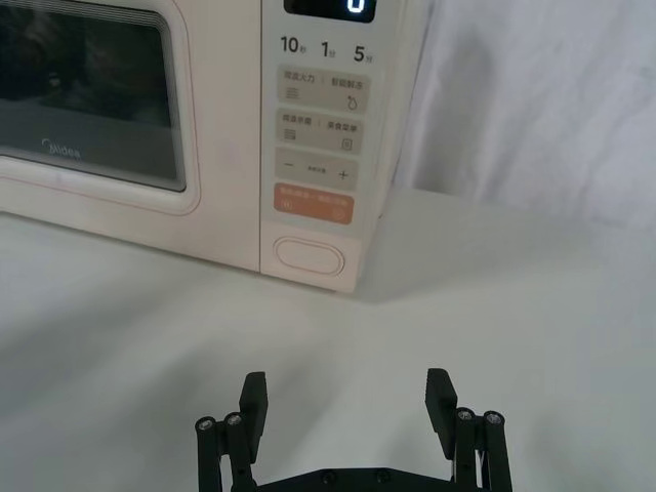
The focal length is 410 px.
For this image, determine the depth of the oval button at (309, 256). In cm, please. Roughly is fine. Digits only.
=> 32
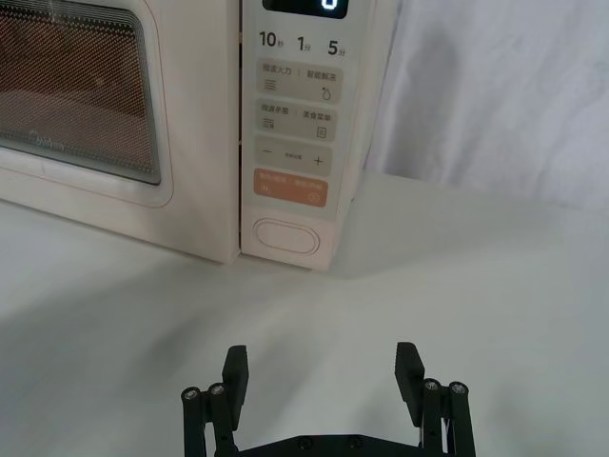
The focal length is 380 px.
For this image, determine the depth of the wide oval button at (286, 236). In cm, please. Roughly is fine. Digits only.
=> 32
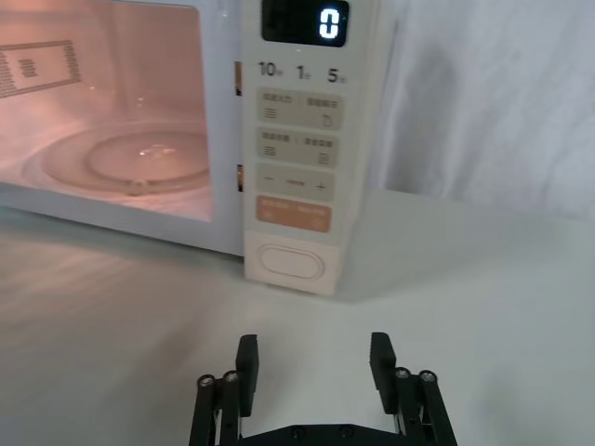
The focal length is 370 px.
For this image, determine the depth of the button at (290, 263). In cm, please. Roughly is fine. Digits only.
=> 31
